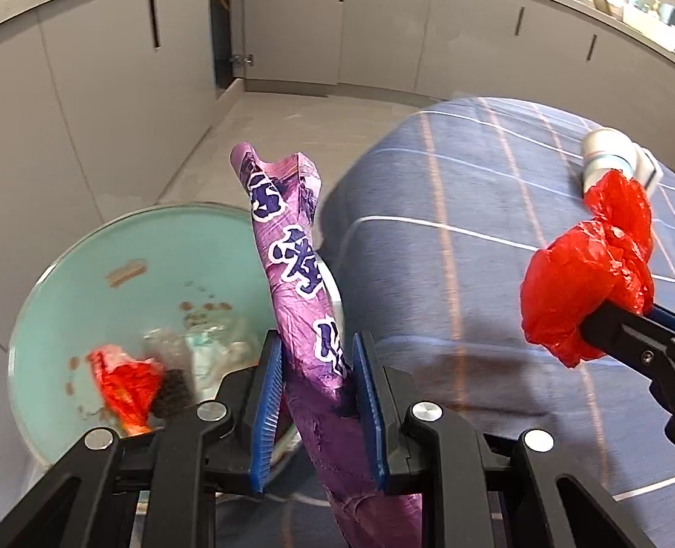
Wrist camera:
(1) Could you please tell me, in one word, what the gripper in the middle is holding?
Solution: Wrapper
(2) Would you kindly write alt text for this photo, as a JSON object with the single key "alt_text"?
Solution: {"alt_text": "Black robot grippers hold crumpled purple and red items near a round pale green container and a blue checked cloth, with grey cabinets behind."}
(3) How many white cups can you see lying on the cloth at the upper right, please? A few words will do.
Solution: There seems to be one.
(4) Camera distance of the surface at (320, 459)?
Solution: 11 centimetres.
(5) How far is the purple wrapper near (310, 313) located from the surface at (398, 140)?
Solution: 25 centimetres.
